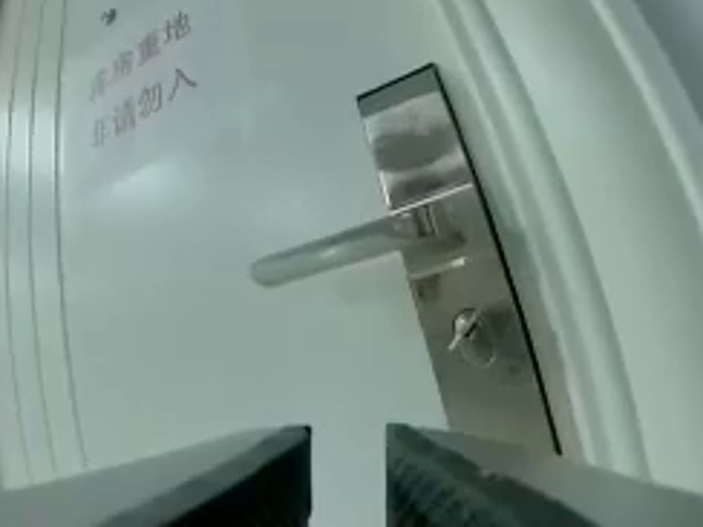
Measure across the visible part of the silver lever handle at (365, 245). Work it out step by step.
Real size ≈ 12.4 cm
Edges: (282, 251), (463, 240)
Apparent size = √((463 − 282)² + (251 − 240)²) = 181 px
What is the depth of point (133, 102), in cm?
48.4
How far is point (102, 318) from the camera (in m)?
0.451
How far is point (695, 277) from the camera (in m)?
0.196
